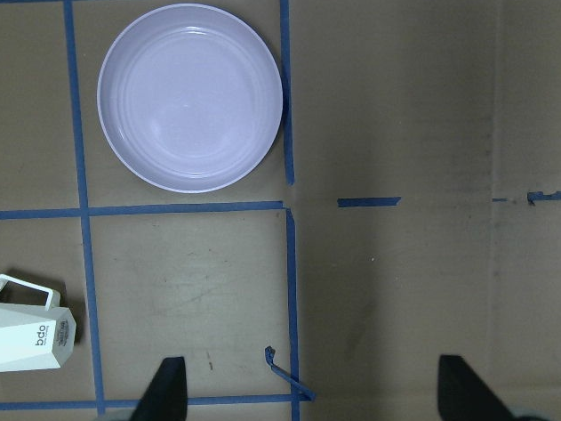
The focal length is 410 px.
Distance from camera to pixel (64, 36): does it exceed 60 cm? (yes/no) No
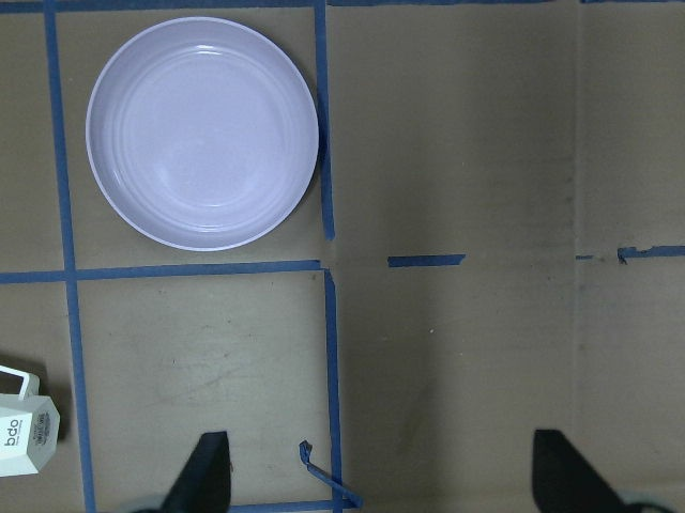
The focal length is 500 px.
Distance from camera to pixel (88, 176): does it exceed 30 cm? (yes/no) Yes
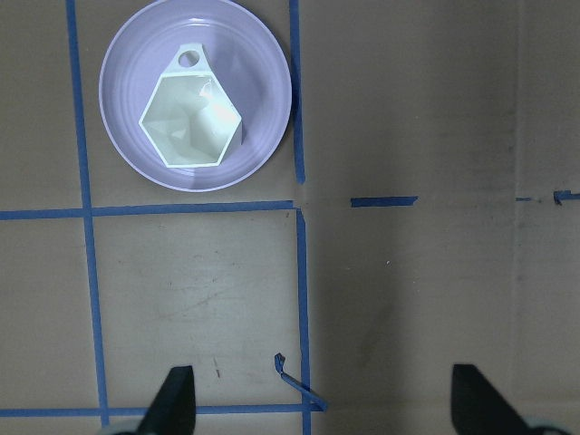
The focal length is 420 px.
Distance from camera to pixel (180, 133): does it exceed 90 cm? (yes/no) No
